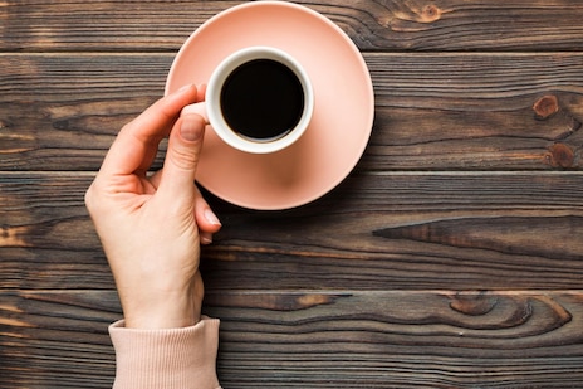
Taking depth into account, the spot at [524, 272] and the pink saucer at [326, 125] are 7.5 inches apart.
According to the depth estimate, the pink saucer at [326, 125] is 31.6 inches from the camera.
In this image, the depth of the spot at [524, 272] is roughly 33.2 inches.
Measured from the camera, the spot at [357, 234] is 33.1 inches away.
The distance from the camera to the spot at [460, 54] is 33.0 inches.
